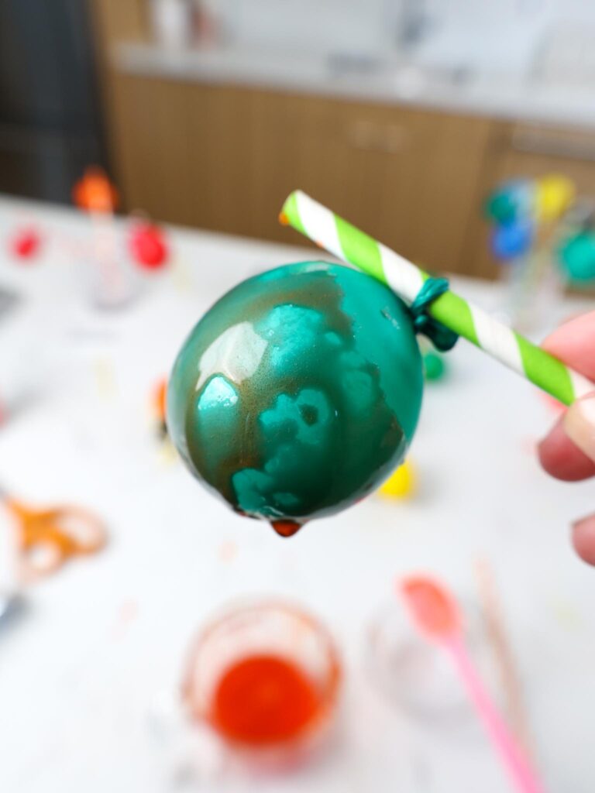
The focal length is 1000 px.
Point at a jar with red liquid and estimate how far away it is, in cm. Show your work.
Location: (263, 682)
Opposite edges: (233, 609), (297, 760)
Size in pixels = sqrt((297 - 233)^2 + (760 - 609)^2) = 164 px
True size ≈ 7.5 cm
Depth = focal length * true size / size in pixels = 1000 * 7.5 / 164 = 45.7 cm
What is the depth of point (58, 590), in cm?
49.3
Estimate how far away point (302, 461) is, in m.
0.340
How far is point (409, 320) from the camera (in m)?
0.363
